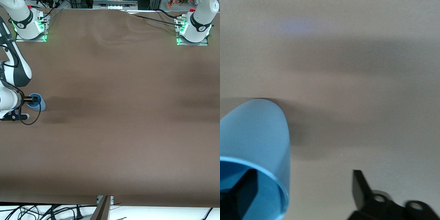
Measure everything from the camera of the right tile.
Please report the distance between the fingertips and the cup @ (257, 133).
About 6.6 centimeters
